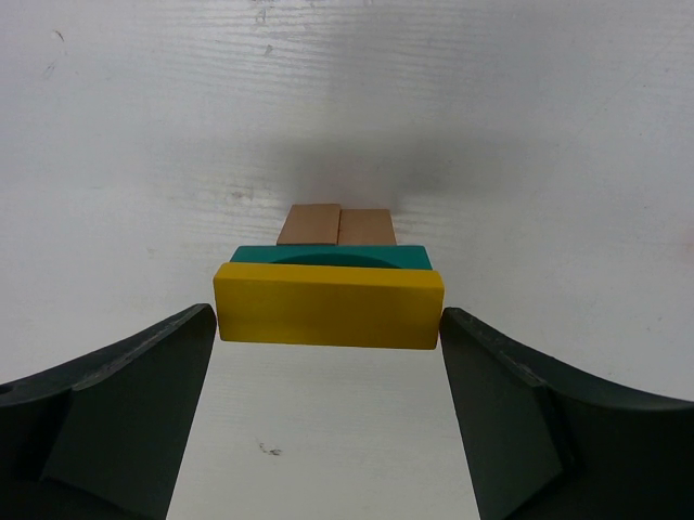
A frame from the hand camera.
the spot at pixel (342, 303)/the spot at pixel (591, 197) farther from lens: spot at pixel (591, 197)
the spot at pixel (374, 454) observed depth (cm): 29.4
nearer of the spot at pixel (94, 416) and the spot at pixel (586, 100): spot at pixel (94, 416)
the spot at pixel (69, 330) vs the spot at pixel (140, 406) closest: spot at pixel (140, 406)
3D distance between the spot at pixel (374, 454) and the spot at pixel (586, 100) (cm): 24.7
